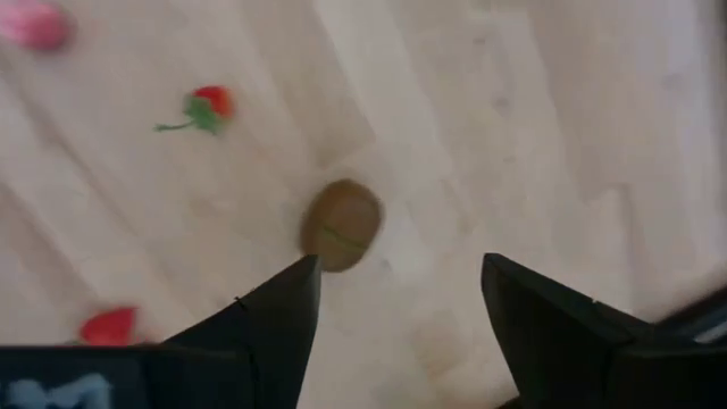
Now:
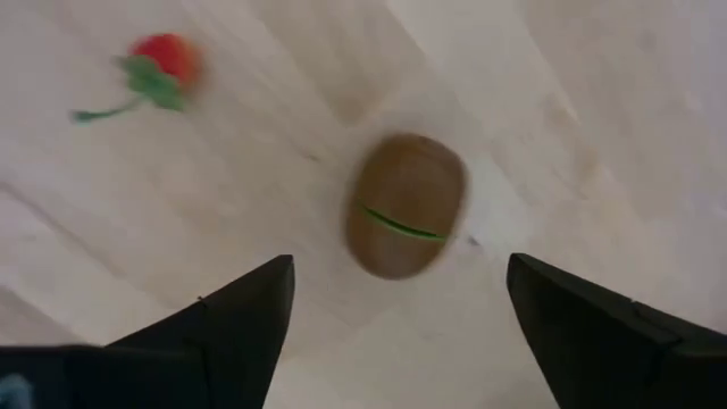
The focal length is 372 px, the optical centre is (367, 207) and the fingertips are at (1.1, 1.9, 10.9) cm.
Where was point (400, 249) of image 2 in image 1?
[333, 252]
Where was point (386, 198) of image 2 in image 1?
[334, 218]
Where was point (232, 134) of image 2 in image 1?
[243, 157]
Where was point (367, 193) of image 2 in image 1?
[322, 213]
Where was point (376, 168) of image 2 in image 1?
[331, 198]
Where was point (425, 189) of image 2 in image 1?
[356, 216]
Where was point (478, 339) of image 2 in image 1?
[376, 333]
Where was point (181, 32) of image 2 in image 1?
[229, 86]
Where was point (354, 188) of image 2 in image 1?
[313, 208]
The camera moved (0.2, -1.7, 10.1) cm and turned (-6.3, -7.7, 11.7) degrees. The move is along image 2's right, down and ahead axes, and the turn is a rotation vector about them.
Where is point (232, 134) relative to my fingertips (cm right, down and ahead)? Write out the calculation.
Match in image 1: (243, 157)
Lens distortion: small
Corrected for the turn = (243, 157) rotated by (6.3, 7.7, -11.7) degrees = (283, 138)
Shift in x = 283 − 232 = 51 px
Pixels from centre = 283 − 367 = -84 px
Depth = (focal length × move right − pixels from centre × move ahead) / shift = (372 × 0.2 − (-84) × 10.1) / 51 = (74.4 − (-848.4)) / 51 = 922.8 / 51 = 18.1 cm
Right of the camera = (x − centre x) × depth / focal length = (232 − 367) × 18.1 / 372 = -6.6 cm
Down from the camera = (y − centre y) × depth / focal length = (134 − 207) × 18.1 / 372 = -3.6 cm
Offset = (right, down, depth) − fingertips = (-6.6, -3.6, 18.1) − (1.1, 1.9, 10.9) = (-7.7, -5.5, 7.2) cm
Would closing now pinch that exact spot? no
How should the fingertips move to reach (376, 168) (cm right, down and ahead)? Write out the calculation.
Match in image 1: (331, 198)
Lens distortion: small
Corrected for the turn = (331, 198) rotated by (6.3, 7.7, -11.7) degrees = (375, 160)
Shift in y = 160 − 168 = -8 px, too small to triangulate
Estimated depth ≈ 16.7 cm
Right of the camera = (x − centre x) × depth / focal length = (376 − 367) × 16.7 / 372 = 0.4 cm
Down from the camera = (y − centre y) × depth / focal length = (168 − 207) × 16.7 / 372 = -1.8 cm
Offset = (right, down, depth) − fingertips = (0.4, -1.8, 16.7) − (1.1, 1.9, 10.9) = (-0.7, -3.7, 5.8) cm
Would closing now pinch that exact spot? no
